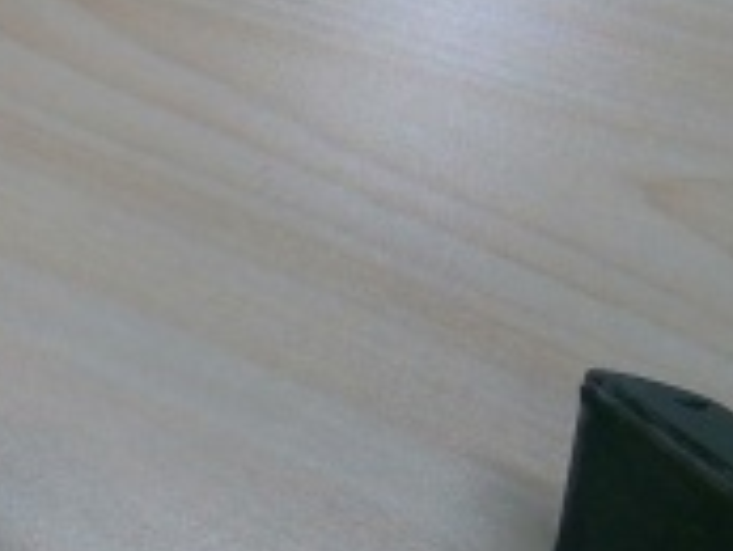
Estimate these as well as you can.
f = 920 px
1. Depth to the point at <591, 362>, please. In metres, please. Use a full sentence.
The point at <591, 362> is at a depth of 0.127 m.
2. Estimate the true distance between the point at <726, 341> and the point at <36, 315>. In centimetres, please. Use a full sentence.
distance from the point at <726, 341> to the point at <36, 315> is roughly 9.0 cm
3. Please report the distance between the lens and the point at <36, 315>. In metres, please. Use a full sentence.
The point at <36, 315> appears at a camera distance of 0.115 m.
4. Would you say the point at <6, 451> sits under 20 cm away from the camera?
Yes.
